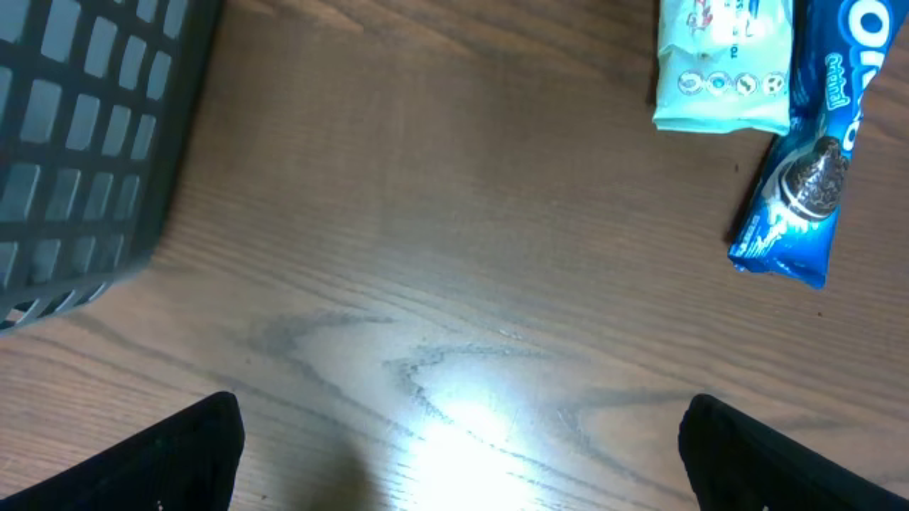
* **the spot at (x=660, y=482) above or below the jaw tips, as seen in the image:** Below.
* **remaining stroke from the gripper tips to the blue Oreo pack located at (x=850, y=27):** 20.2 centimetres.
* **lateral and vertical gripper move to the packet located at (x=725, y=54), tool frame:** Right: 15.2 centimetres, up: 6.1 centimetres.
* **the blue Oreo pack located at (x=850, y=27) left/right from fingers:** Right: 21.0 centimetres.
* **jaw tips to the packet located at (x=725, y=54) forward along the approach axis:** 21.2 centimetres.
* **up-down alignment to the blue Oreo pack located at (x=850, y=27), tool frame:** Up: 7.5 centimetres.
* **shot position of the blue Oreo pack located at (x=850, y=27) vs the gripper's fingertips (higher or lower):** Higher.
